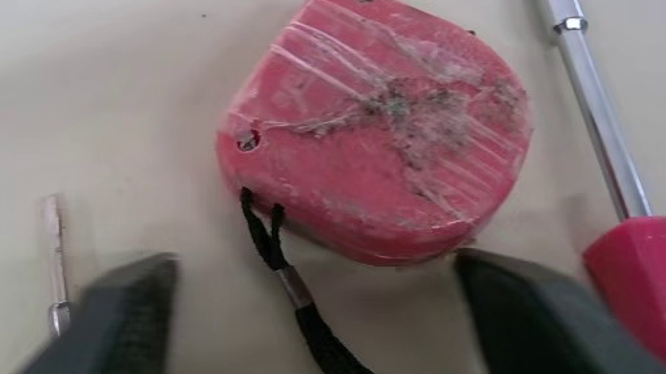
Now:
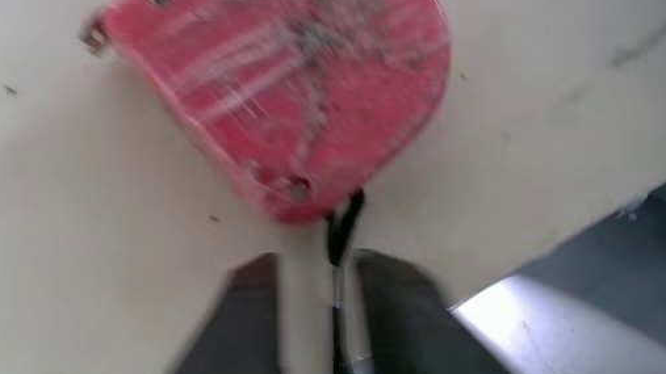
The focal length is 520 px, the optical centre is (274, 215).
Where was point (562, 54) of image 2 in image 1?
out of view
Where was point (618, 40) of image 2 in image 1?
out of view
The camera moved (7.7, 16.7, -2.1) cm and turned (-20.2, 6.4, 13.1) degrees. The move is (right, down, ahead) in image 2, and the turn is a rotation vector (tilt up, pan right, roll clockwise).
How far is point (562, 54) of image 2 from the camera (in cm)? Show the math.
Same point in image 1: out of view, so can't triangulate
Estimated depth ≈ 11.7 cm
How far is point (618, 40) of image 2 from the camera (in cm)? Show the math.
Same point in image 1: out of view, so can't triangulate
Estimated depth ≈ 11.8 cm
